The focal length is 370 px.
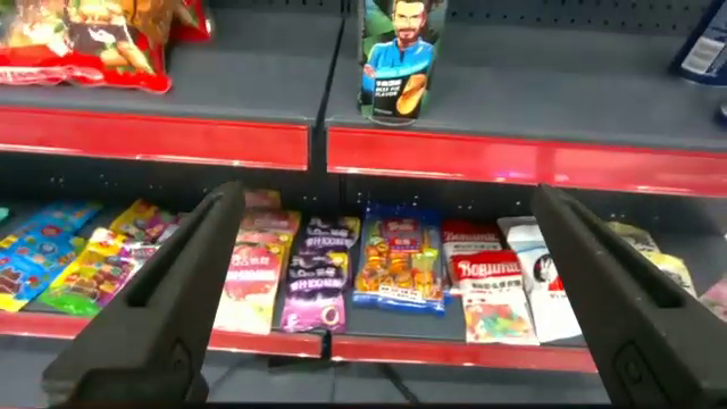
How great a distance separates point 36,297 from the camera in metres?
0.677

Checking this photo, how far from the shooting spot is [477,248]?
28.59 inches

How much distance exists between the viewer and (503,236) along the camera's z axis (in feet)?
2.484

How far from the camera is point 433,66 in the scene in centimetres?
31.6

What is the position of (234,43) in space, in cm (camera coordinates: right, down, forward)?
(-16.0, -20.7, 45.4)

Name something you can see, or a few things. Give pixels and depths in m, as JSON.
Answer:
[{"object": "green chip can", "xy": [394, 57], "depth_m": 0.294}, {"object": "red snack bag", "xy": [80, 40], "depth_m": 0.353}, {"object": "shelf", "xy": [523, 153], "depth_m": 0.333}]

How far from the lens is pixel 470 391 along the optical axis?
954 mm

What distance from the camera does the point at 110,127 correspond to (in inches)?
13.53

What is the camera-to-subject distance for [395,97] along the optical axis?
0.316 m

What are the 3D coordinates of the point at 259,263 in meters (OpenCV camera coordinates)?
(-0.189, 0.090, 0.670)

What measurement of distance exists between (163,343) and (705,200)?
1.034 metres

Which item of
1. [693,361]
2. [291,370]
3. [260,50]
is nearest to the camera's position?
[693,361]

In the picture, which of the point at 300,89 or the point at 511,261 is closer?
the point at 300,89

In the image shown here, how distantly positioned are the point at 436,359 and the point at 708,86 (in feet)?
1.713

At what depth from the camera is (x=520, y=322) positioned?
0.644 metres

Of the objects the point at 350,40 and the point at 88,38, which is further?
the point at 350,40

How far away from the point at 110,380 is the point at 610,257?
0.111m

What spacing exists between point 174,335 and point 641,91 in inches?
19.94
